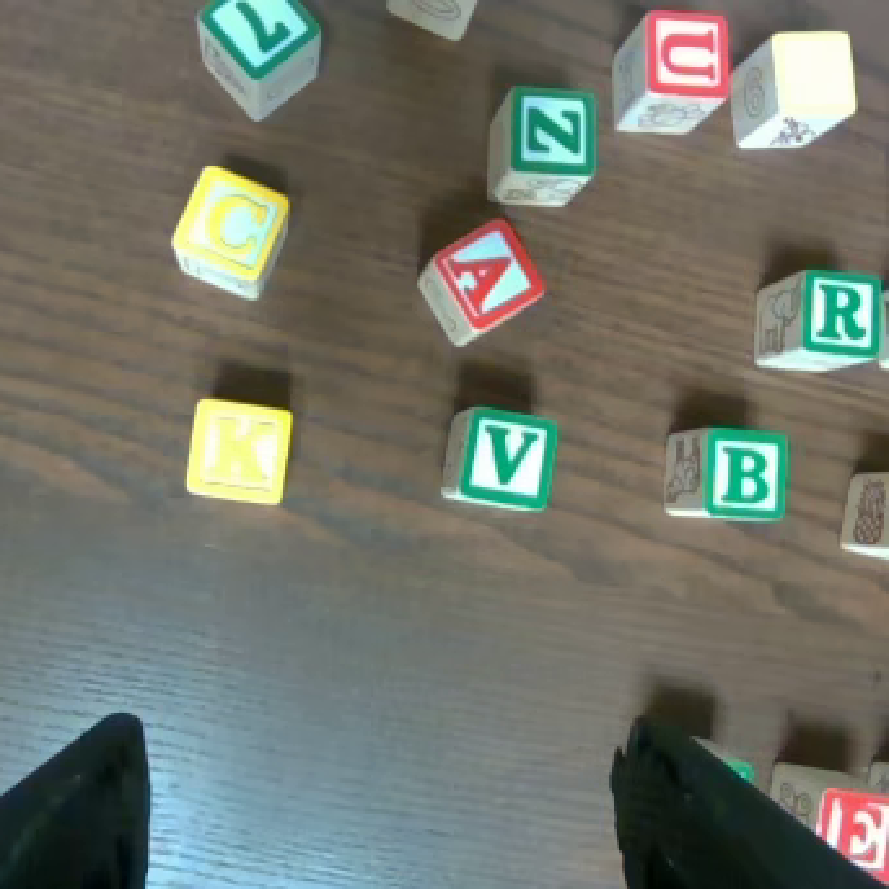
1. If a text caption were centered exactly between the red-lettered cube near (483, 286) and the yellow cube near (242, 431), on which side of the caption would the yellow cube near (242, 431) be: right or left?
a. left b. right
a
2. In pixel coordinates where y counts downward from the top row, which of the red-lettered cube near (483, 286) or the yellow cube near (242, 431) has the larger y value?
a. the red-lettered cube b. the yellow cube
b
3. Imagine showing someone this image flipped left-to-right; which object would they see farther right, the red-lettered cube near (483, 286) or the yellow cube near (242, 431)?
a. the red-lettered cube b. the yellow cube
b
